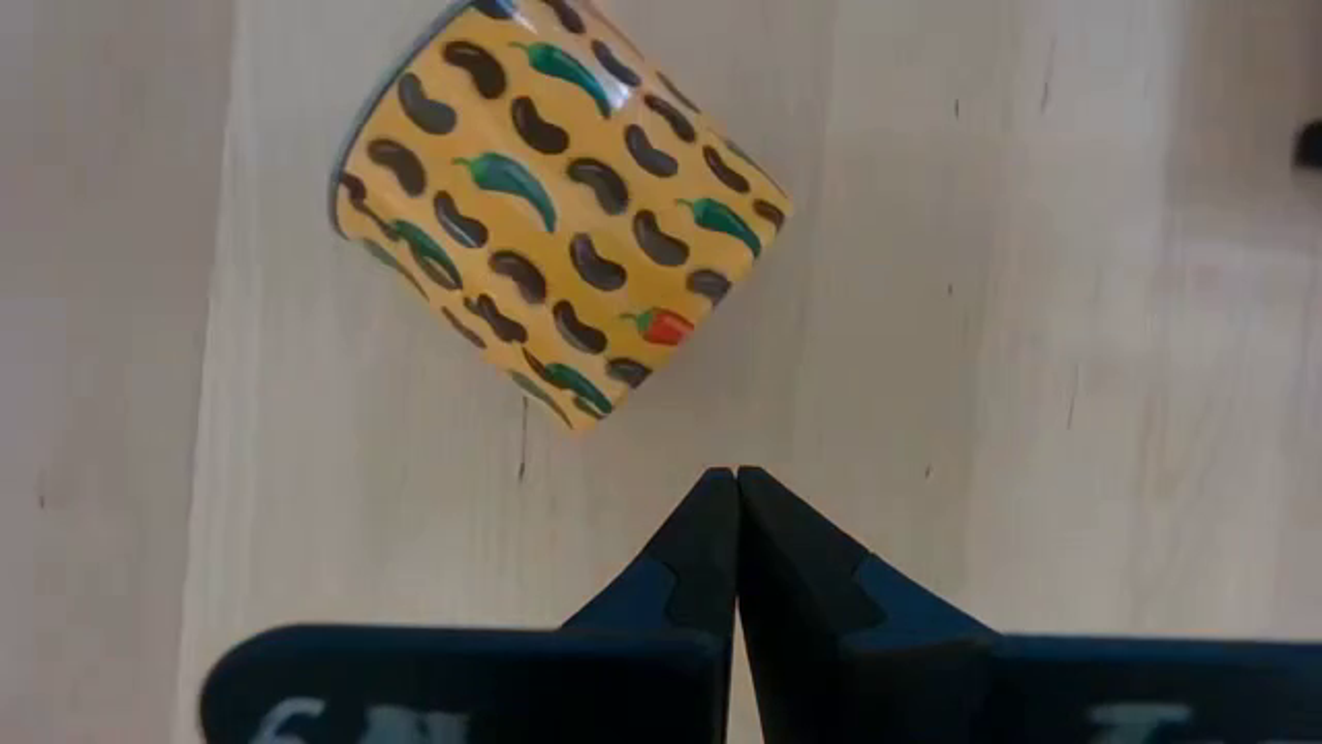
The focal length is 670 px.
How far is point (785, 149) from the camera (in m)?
0.17
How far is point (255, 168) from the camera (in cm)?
15.3
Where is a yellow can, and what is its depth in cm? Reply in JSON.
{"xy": [544, 187], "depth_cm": 9.9}
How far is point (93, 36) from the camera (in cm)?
14.9
